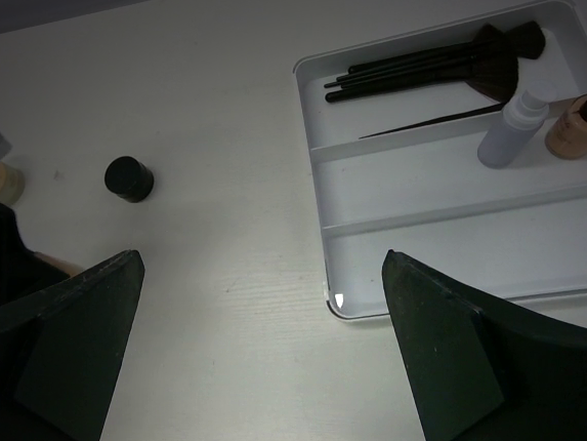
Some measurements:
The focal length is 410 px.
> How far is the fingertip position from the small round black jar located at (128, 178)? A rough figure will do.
The fingertips are 13 inches from the small round black jar located at (128, 178).
